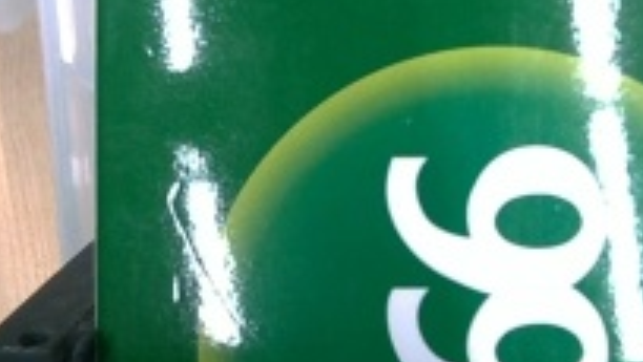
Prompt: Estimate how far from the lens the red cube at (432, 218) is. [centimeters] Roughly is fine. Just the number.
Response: can't see any red cube

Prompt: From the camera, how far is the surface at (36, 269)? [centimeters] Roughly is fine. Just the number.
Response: 20

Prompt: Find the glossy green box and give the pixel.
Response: (496, 250)

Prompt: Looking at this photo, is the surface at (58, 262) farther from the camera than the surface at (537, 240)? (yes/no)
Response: yes

